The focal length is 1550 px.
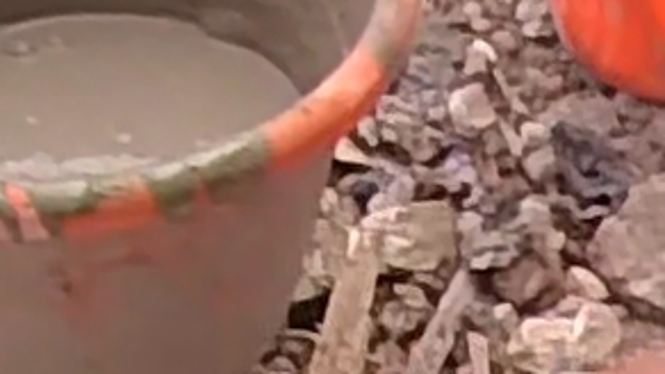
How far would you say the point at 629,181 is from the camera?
82.9 centimetres

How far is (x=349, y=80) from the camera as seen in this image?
463 millimetres

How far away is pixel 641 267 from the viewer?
2.583 feet

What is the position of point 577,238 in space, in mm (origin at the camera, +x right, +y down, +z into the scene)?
(128, 27, 811)

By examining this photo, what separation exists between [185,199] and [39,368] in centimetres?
12.0

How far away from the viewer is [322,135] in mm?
452

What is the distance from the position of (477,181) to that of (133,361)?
34.5 cm

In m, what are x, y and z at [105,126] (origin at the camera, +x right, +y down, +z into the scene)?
(-0.087, -0.023, 0.596)

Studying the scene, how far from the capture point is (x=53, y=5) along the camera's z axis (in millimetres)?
625

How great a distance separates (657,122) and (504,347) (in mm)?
162

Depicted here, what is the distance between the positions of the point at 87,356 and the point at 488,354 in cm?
30.7

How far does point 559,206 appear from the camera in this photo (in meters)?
0.82

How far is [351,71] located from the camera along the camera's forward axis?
1.526ft

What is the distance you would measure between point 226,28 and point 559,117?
29.7 centimetres

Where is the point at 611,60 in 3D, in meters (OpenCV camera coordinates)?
(0.153, -0.069, 0.844)

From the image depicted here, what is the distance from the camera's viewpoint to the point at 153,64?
616mm

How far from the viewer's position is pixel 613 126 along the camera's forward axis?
2.784ft
